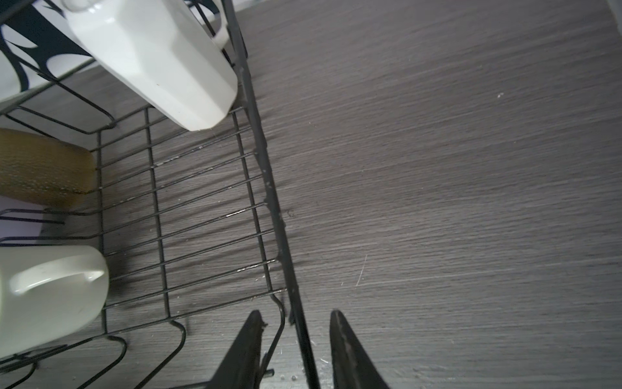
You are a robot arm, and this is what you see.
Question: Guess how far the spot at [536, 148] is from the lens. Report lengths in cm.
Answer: 18.2 centimeters

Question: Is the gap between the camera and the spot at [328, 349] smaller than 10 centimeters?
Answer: no

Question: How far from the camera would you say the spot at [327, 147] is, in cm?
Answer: 22.6 centimeters

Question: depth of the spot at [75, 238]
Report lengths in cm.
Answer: 27.8 centimeters

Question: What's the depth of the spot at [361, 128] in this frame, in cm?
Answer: 22.1 centimeters

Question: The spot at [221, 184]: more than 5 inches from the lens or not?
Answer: yes

